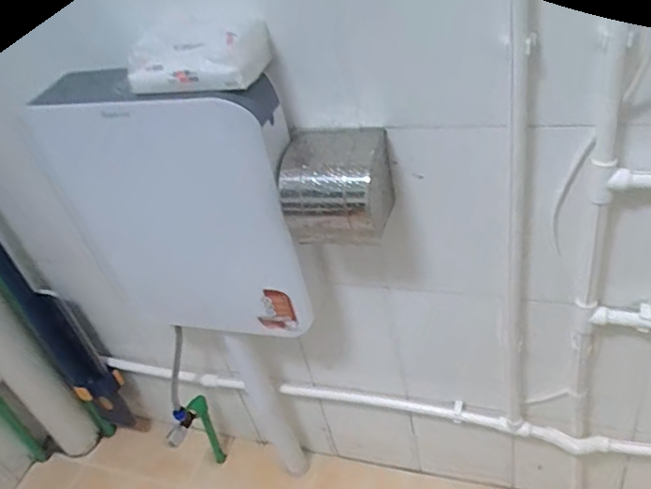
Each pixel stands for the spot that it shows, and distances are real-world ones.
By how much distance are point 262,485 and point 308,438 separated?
19.3cm

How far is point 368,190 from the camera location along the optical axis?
0.754 metres

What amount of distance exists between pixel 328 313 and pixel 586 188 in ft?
1.724

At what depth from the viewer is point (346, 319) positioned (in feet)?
3.674

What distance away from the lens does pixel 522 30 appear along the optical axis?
63.3 cm

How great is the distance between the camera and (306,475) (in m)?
1.439

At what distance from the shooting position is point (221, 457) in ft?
4.971

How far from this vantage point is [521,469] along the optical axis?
1219 mm

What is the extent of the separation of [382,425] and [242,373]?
1.090ft

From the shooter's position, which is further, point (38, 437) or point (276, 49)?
point (38, 437)

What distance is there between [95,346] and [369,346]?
77.9 cm

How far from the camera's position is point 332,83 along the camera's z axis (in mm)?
792

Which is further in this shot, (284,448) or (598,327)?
(284,448)

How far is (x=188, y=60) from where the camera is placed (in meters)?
0.731

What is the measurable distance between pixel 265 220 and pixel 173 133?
556mm

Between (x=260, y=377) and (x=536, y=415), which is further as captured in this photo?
(x=260, y=377)

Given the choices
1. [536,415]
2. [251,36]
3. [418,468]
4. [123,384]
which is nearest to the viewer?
[251,36]

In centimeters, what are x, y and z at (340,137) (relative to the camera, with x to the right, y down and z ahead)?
(2.1, -14.4, 80.2)

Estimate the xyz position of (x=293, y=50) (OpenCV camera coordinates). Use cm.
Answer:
(-4.1, -24.9, 76.5)

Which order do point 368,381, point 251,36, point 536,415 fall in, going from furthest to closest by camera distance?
point 368,381, point 536,415, point 251,36

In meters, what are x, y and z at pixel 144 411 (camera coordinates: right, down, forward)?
(-0.500, 0.461, 1.648)

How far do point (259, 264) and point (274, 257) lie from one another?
0.052 metres

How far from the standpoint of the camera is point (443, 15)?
0.806 metres
